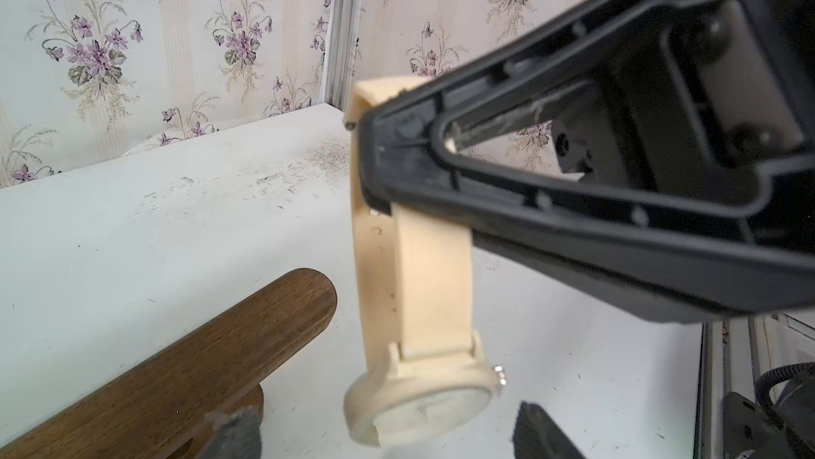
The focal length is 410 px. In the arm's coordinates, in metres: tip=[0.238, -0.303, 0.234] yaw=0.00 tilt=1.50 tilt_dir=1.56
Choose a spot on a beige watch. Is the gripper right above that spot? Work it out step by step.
Beige watch: pixel (427, 383)
Where the gripper would land: (391, 426)
Gap right in the image ≈ 0.004 m
Gap up in the image ≈ -0.006 m, ignoring height (the point only appears above the landing spot because of the viewpoint)
Image right, in the arm's axes = (cos(yaw), sin(yaw)) = (cos(0.00), sin(0.00)) = (1.000, 0.000)
Image up, in the arm's axes = (-sin(yaw), cos(yaw)) = (0.000, 1.000)
Move = gap right × image right + gap up × image up = 0.004 × (1.000, 0.000) + (-0.006) × (0.000, 1.000) = (0.004, -0.006) m
Target = tip + move = (0.238, -0.303) + (0.004, -0.006) = (0.242, -0.309) m
Distance to move = √(0.004² + (-0.006)²) = 0.007 m
Lined up (within 0.02 m)? 0.007 < 0.02, so yes
